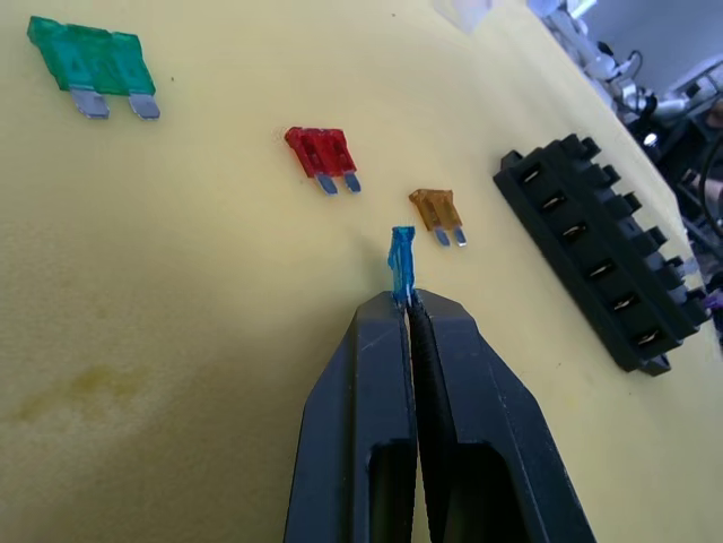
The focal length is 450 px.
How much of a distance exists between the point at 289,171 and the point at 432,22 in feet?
0.74

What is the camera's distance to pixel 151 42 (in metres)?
0.12

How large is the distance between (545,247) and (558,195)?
25 mm

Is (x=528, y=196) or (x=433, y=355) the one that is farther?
(x=528, y=196)

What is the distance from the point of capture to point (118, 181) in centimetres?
9.0

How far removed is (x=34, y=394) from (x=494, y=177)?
0.20 metres

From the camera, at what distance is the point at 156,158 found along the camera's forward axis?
3.88 inches

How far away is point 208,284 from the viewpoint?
0.09m

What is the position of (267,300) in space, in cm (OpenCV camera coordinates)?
(-2.0, 0.6, 9.6)

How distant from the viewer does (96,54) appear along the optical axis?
0.328 ft

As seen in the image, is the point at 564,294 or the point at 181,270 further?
the point at 564,294

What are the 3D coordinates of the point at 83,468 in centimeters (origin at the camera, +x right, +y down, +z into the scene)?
(-4.1, 2.9, 6.5)

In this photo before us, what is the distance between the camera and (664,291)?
18.8cm

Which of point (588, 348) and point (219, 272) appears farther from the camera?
point (588, 348)

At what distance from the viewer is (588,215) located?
20.2cm

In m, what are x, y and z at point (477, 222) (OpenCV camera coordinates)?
(0.048, -0.020, 0.185)

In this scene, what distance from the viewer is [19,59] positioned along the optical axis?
9.2 centimetres

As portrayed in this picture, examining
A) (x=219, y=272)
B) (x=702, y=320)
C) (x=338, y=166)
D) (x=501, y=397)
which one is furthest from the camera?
(x=702, y=320)

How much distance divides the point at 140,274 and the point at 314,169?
0.06 meters

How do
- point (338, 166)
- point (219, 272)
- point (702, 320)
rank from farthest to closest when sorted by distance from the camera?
point (702, 320), point (338, 166), point (219, 272)

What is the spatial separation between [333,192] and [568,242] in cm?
13.6

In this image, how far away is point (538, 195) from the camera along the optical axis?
21.4 cm

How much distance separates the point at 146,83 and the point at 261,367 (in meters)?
0.07
